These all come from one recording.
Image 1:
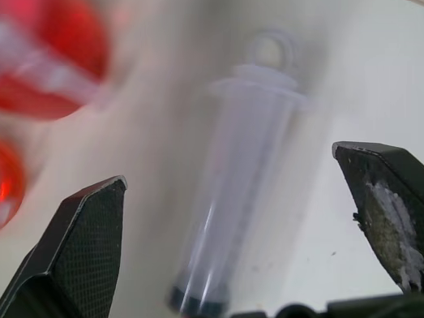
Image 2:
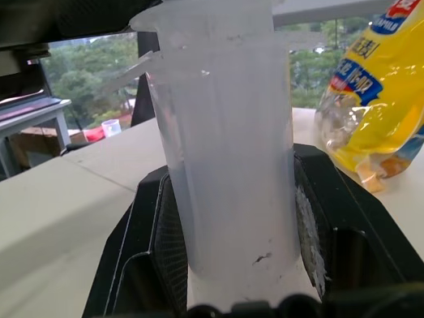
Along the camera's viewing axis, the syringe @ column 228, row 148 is seven centimetres out.
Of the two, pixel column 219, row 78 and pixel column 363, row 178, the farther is pixel column 363, row 178.
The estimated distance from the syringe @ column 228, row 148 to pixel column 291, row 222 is three centimetres.
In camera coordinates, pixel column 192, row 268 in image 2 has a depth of nine centimetres.
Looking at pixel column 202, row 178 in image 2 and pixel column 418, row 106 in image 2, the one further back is pixel column 418, row 106 in image 2.
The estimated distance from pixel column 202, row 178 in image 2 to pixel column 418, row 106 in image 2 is thirty-two centimetres.
